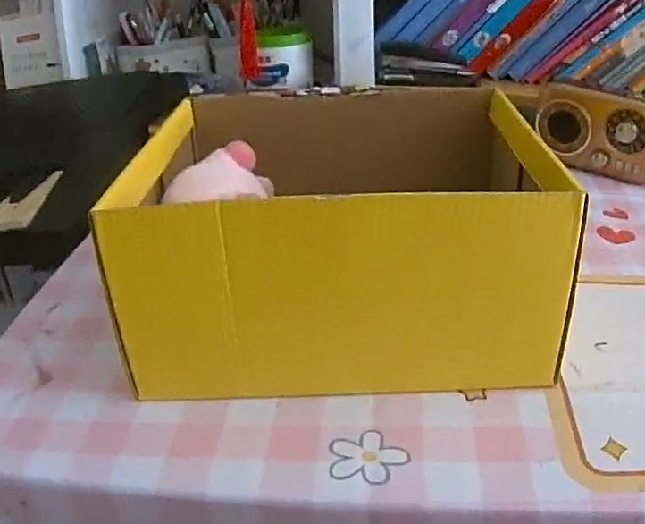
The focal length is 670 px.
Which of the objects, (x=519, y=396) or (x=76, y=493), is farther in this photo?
(x=519, y=396)

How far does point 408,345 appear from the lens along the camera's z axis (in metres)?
0.342

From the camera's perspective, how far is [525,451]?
0.314 meters

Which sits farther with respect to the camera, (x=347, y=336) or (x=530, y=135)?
(x=530, y=135)

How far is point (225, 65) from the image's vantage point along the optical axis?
95.6 cm

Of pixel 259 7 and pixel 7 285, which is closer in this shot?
pixel 259 7

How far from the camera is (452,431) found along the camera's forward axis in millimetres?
330

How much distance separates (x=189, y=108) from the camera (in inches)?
19.35

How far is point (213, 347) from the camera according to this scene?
1.132 feet

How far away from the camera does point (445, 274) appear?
0.320 m

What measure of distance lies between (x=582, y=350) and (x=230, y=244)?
0.223 meters

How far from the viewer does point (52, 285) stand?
49.6 cm

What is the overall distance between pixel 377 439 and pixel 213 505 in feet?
0.291

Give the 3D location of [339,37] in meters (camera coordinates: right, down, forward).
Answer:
(0.016, -0.270, 0.770)

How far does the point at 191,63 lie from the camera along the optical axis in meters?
0.952

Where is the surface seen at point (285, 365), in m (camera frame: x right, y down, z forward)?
(-0.020, 0.054, 0.350)

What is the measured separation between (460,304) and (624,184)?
39.7 cm

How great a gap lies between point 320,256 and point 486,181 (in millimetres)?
240

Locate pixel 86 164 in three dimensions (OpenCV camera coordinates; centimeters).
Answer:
(-25.0, -11.0, 67.5)

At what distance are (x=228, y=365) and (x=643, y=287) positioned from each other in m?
0.305

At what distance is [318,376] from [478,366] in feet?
0.283

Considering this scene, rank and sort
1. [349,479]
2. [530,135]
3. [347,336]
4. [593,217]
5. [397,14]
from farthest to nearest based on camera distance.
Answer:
[397,14] → [593,217] → [530,135] → [347,336] → [349,479]

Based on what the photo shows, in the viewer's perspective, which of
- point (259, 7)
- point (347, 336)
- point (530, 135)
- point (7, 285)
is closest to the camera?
point (347, 336)
